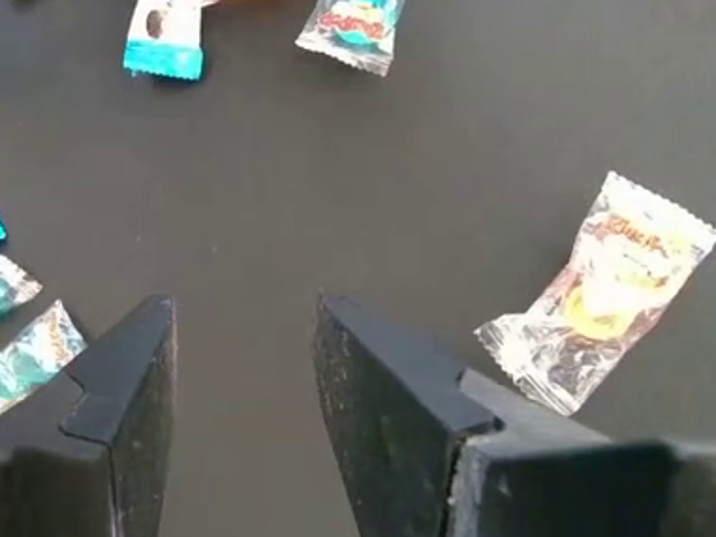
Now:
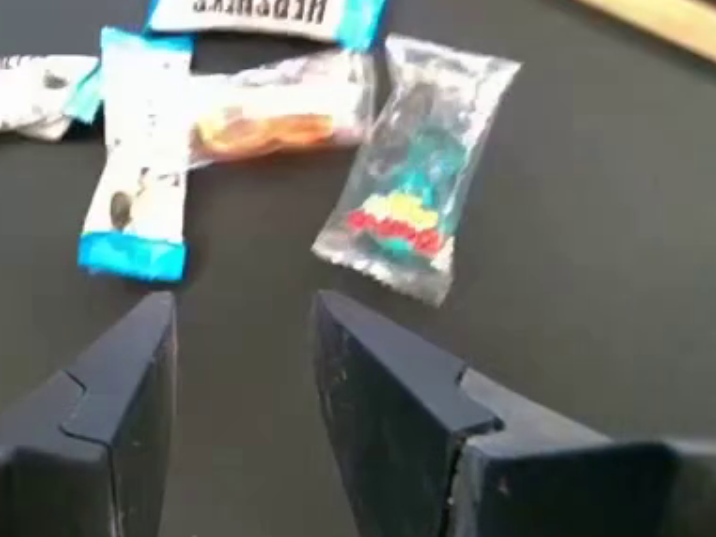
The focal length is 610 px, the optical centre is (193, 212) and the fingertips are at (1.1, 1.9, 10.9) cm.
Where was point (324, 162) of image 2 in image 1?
out of view
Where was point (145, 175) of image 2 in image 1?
out of view
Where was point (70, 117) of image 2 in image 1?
out of view
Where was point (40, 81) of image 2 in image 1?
out of view
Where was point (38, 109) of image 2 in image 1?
out of view
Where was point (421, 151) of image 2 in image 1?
out of view
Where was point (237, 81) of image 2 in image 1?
out of view
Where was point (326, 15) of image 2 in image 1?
out of view
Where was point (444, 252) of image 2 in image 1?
[388, 38]
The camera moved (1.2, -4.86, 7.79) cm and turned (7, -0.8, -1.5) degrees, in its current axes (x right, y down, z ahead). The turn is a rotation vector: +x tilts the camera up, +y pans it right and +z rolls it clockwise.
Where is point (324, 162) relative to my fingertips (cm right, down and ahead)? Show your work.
Match in image 1: out of view, so can't triangulate
Depth by eye ≈ 19.7 cm
Right of the camera = (x - centre x) * depth / focal length = (324 - 193) * 19.7 / 610 = 4.2 cm
Down from the camera = (y - centre y) * depth / focal length = (162 - 212) * 19.7 / 610 = -1.6 cm
From the fingertips = (right, down, depth) - fingertips = (4.2, -1.6, 19.7) - (1.1, 1.9, 10.9) = (3.1, -3.5, 8.8) cm
Is that point where the fingertips would close? no
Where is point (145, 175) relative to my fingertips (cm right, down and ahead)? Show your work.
Match in image 1: out of view, so can't triangulate
Depth by eye ≈ 20.0 cm
Right of the camera = (x - centre x) * depth / focal length = (145 - 193) * 20.0 / 610 = -1.6 cm
Down from the camera = (y - centre y) * depth / focal length = (175 - 212) * 20.0 / 610 = -1.2 cm
From the fingertips = (right, down, depth) - fingertips = (-1.6, -1.2, 20.0) - (1.1, 1.9, 10.9) = (-2.7, -3.1, 9.1) cm
Is that point where the fingertips would close? no
